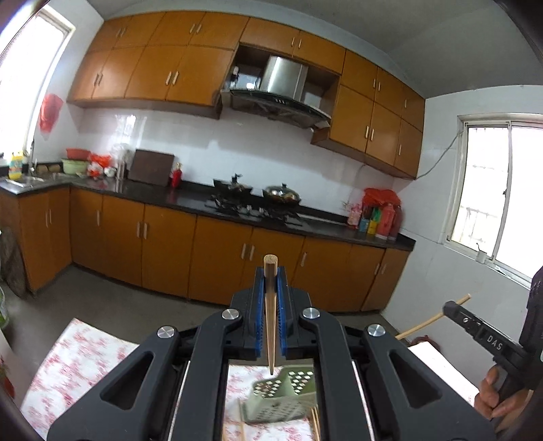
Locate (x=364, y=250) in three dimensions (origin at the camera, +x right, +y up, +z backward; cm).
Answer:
(75.8, -24.7, -157.4)

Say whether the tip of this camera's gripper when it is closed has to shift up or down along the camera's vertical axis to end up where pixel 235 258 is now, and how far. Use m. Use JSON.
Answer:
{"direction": "down", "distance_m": 0.225}

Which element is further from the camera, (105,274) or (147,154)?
(147,154)

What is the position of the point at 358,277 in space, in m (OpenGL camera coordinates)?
(0.742, -0.489, -1.628)

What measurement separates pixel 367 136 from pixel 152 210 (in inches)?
69.71

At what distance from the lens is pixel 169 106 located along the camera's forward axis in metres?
1.375

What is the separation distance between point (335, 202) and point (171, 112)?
182.2cm

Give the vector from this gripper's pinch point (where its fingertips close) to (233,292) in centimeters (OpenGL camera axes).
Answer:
(-27.4, -49.1, -132.8)

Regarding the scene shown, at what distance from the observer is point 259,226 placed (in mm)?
1373

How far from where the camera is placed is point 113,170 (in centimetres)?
149.2

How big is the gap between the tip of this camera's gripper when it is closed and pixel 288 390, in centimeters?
28.5

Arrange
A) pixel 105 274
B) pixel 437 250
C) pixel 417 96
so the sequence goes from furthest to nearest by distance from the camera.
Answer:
pixel 417 96 > pixel 437 250 > pixel 105 274

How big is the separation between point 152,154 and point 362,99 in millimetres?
1912

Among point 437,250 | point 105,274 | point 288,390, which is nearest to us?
point 288,390

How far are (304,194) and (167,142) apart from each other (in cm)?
136.8

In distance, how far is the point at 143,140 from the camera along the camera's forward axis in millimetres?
1582

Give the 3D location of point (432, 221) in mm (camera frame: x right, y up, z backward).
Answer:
(1480, -5, -1503)

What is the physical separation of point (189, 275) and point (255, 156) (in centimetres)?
114.5

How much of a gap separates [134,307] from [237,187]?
3.738 ft

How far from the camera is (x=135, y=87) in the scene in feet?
3.731

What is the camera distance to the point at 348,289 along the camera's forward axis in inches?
64.62

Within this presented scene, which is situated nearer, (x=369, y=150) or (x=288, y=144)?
(x=369, y=150)

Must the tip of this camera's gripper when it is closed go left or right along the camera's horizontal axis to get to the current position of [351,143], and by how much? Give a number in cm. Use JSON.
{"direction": "right", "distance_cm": 66.2}

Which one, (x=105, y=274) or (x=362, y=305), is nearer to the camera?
(x=105, y=274)

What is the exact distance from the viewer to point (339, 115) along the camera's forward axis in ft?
4.873

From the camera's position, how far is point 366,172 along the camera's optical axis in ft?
6.678

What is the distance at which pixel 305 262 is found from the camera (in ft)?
4.922
